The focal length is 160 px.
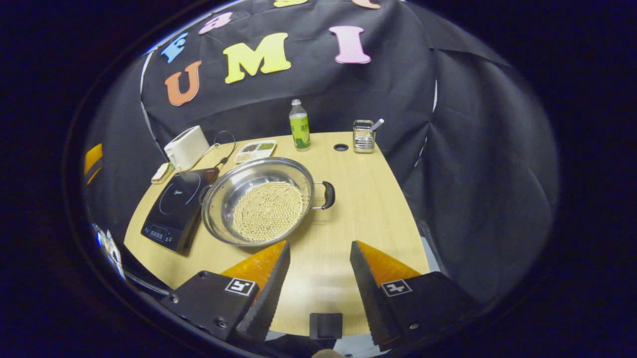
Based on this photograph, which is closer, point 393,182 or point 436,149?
point 393,182

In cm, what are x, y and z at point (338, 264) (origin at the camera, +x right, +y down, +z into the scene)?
(3.4, 17.1, 25.9)

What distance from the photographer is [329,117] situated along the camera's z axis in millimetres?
742

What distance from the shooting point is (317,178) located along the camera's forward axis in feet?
1.50

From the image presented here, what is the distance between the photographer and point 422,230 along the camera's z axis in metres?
0.88

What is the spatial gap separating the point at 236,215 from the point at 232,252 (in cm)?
11.4

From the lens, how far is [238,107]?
2.201 ft

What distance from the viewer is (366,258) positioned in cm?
10.8

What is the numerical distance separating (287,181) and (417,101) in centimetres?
79.0

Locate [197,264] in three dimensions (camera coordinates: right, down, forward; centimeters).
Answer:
(-29.1, 22.0, 24.4)

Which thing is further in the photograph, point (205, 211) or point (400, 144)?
point (400, 144)

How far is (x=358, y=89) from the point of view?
62.5 cm

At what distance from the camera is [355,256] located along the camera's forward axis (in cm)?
13.1

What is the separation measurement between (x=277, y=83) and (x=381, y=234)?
79.8 centimetres

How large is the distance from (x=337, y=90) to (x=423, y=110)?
485mm

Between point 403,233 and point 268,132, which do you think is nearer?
point 403,233

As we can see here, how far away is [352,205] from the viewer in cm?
36.9

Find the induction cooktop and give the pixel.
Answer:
(176, 209)
